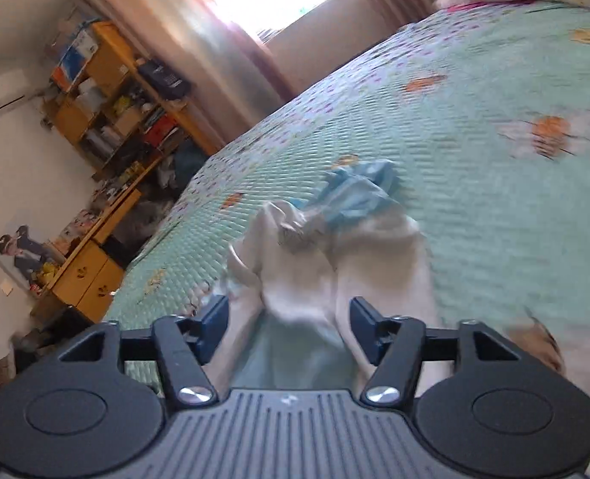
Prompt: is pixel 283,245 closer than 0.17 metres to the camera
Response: No

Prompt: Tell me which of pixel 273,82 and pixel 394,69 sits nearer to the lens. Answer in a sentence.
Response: Pixel 394,69 is the nearer one.

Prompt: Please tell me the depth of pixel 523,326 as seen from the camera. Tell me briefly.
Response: About 0.18 metres from the camera.

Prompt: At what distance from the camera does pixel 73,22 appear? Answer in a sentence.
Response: The camera is 1.85 metres from pixel 73,22.

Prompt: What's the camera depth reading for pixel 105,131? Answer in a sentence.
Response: I'd estimate 2.19 metres.

